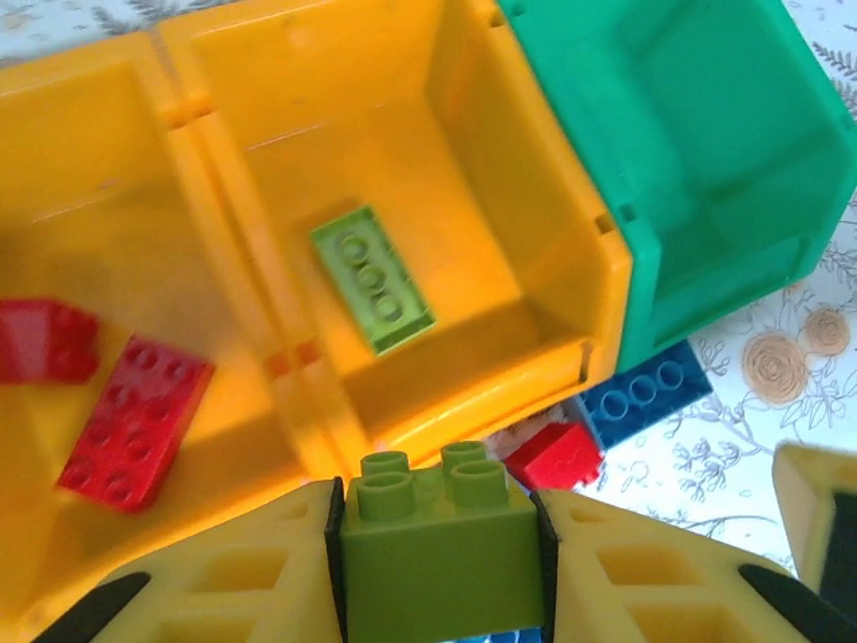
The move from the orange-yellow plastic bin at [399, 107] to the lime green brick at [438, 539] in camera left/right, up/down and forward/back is 2 cm right, 14 cm down and 19 cm back.
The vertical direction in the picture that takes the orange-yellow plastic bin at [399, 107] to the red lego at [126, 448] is down.
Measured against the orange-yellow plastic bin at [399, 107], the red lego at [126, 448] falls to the left in the image.
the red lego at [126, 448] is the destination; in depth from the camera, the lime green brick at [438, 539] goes farther
